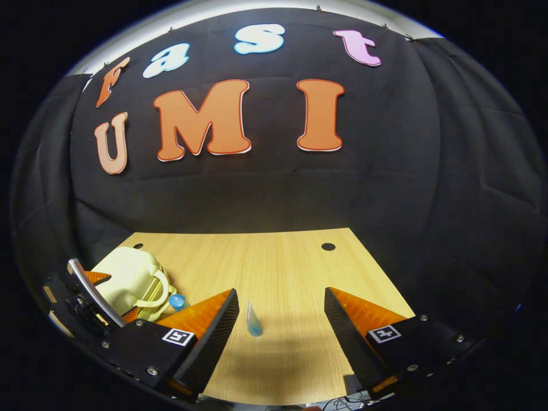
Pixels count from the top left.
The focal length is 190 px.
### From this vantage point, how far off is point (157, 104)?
45.1 centimeters

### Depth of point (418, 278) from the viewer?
54.7 centimeters

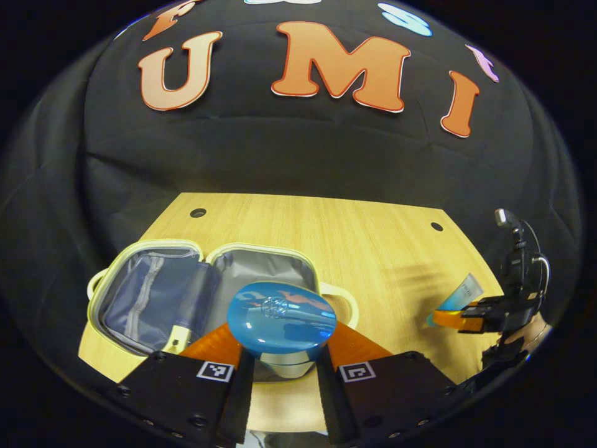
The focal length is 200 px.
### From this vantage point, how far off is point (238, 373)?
6.4 centimeters

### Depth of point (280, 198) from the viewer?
74.3 centimeters

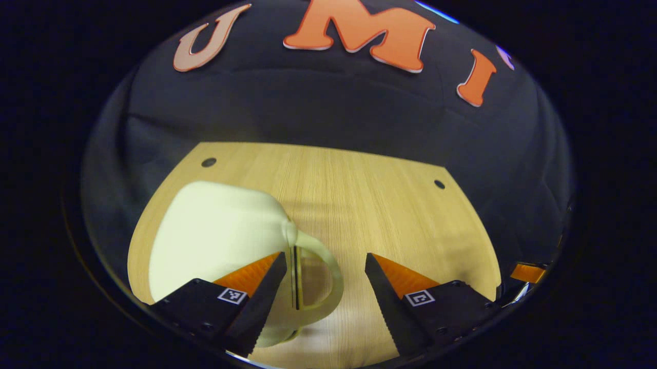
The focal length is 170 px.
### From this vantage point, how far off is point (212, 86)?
30.0 centimeters

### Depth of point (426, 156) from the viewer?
58.1 centimeters

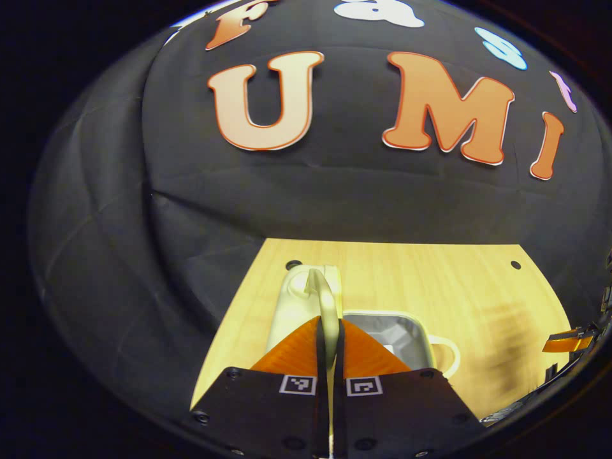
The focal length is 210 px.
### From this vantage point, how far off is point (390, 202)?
56.9 centimeters

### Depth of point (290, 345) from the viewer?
10.0 centimeters

